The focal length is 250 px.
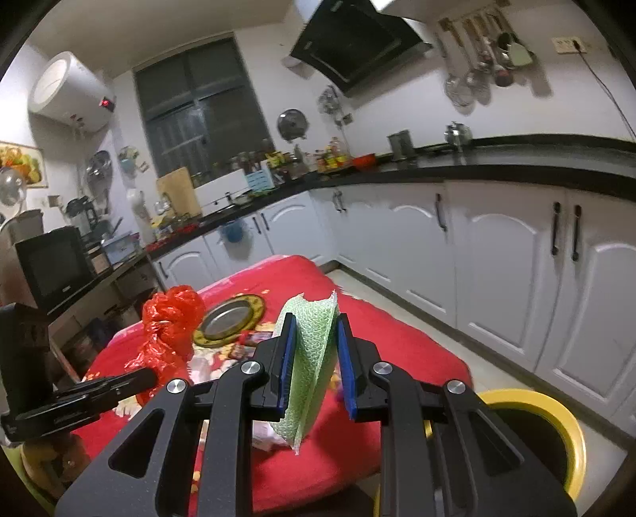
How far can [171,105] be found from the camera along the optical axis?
175.0 centimetres

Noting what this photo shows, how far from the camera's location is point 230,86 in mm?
1866

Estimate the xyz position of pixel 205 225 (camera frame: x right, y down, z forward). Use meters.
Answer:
(-0.763, -0.244, 1.549)

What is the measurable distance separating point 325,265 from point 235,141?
1438mm

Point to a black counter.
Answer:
[517,159]

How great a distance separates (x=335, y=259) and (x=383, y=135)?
101.8 centimetres

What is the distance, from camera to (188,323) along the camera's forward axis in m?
0.203

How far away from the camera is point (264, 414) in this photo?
6.5 centimetres

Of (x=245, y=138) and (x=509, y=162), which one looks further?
(x=245, y=138)

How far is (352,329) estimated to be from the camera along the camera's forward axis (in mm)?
386

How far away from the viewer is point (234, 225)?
158.0 cm

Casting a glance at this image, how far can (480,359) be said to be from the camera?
2.467 ft

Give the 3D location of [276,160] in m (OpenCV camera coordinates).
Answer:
(-0.361, -0.907, 2.051)

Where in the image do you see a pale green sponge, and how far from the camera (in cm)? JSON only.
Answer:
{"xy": [312, 358], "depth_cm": 10.9}

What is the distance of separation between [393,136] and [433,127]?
0.258m

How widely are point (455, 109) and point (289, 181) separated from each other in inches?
59.53

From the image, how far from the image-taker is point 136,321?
40.34 inches

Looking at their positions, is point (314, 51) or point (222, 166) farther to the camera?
point (222, 166)

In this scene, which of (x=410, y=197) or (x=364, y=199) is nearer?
(x=410, y=197)
